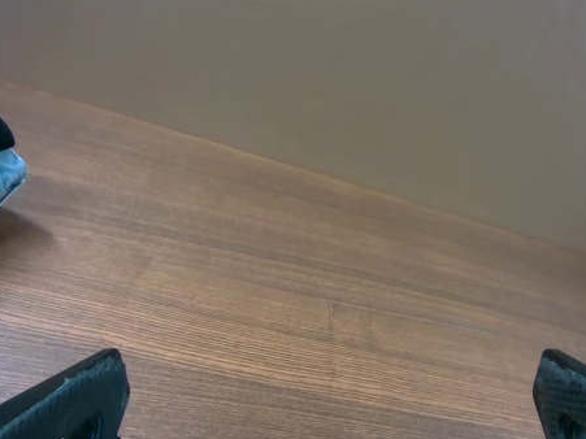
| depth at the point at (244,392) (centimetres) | 28.3 |
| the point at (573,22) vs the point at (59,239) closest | point at (59,239) |
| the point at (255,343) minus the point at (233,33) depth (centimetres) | -20.4 |
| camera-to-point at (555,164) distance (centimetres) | 59.2 |
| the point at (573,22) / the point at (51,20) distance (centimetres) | 63.9 |
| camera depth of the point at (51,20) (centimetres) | 53.2 |
